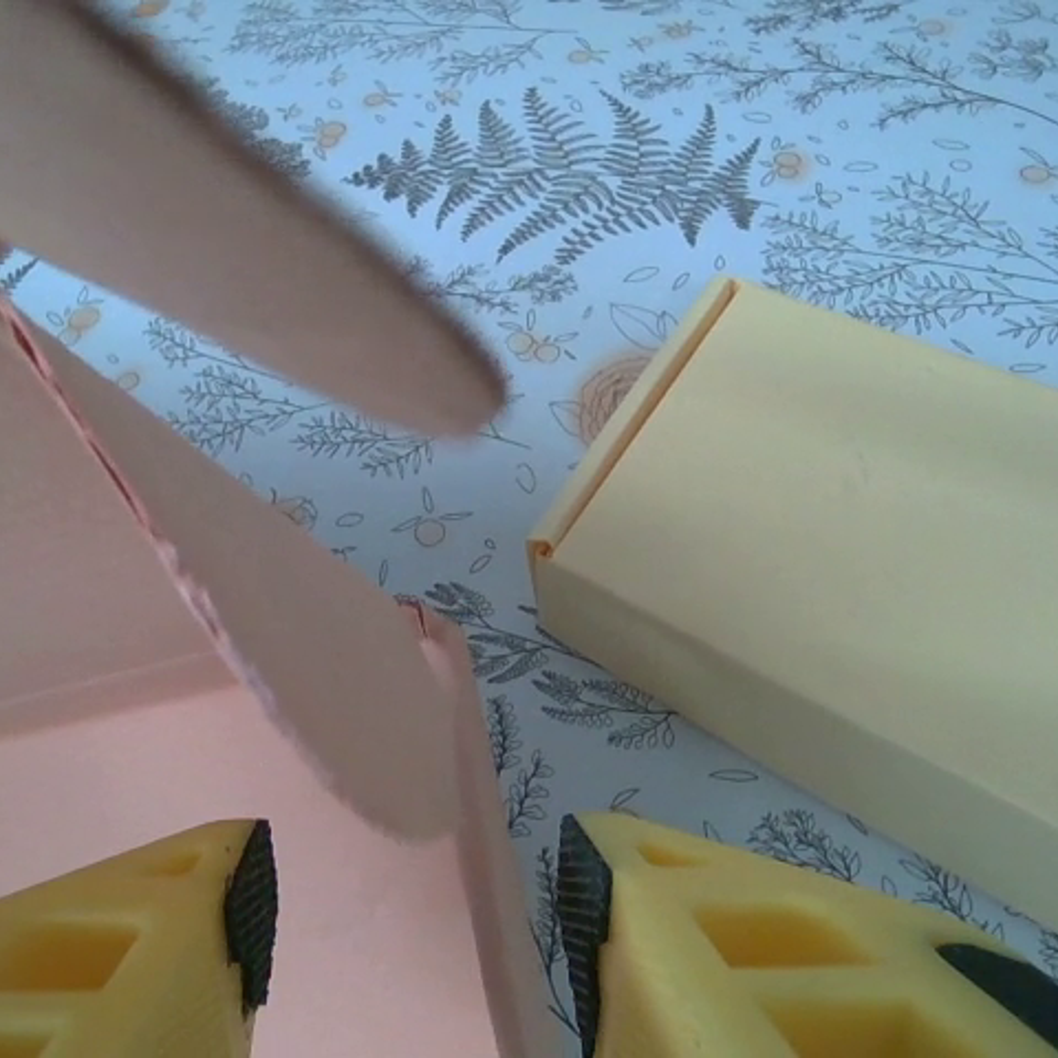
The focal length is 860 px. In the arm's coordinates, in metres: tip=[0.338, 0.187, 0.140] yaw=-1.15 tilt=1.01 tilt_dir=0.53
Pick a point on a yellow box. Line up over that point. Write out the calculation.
Yellow box: pixel (843, 552)
Going straight down, the gripper lands at: (505, 968)
Offset right in the picture ≈ 0.084 m
Offset up in the picture ≈ 0.076 m
Picture right, in the arm's axes = (cos(yaw), sin(yaw)) = (cos(-1.15), sin(-1.15)) = (0.408, -0.913)
Picture up, in the arm's axes = (-sin(yaw), cos(yaw)) = (0.913, 0.408)
Move = offset right × picture right + offset up × picture up = 0.084 × (0.408, -0.913) + 0.076 × (0.913, 0.408) = (0.104, -0.046) m
Goal = tip + move = (0.338, 0.187) + (0.104, -0.046) = (0.442, 0.141) m
Distance to move = √(0.104² + (-0.046)²) = 0.114 m
Lined up already (within 0.02 m)? 0.114 ≥ 0.02, so no
